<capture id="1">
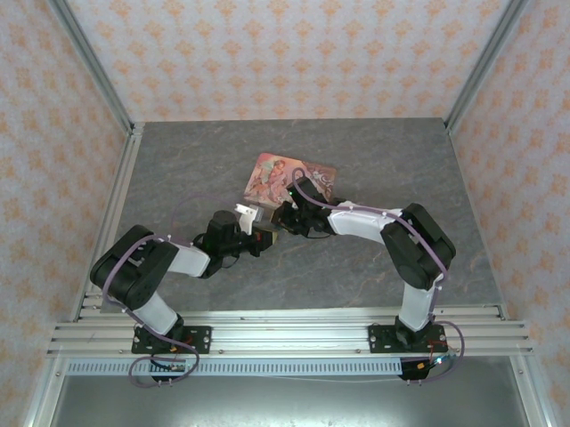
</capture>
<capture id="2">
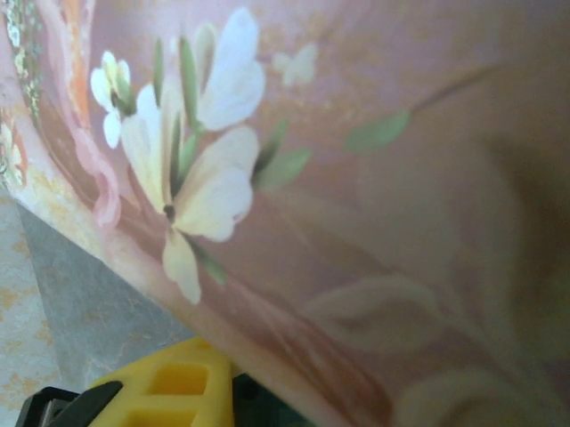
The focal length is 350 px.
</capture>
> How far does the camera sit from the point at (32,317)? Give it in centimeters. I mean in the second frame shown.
I'd say 52.6 centimeters.
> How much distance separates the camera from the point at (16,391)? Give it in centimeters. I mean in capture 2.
The point at (16,391) sits about 51.1 centimeters away.
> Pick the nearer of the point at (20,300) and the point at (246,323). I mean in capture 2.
The point at (246,323) sits closer.
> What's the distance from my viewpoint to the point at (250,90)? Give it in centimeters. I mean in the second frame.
Around 5.7 centimeters.
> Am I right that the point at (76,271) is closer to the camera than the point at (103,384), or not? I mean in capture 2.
No.
